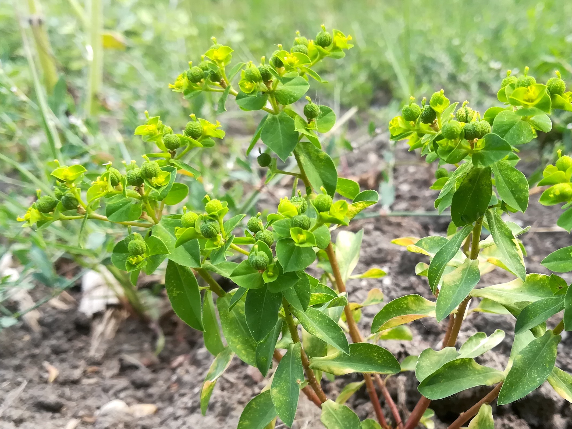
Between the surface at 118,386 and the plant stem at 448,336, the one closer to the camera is the plant stem at 448,336.
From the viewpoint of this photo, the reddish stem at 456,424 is eighteen centimetres away.
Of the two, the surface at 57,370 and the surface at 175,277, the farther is the surface at 57,370.
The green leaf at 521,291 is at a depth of seventeen centimetres.
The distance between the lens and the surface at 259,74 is fifteen centimetres.
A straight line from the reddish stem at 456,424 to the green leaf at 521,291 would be four centimetres long.
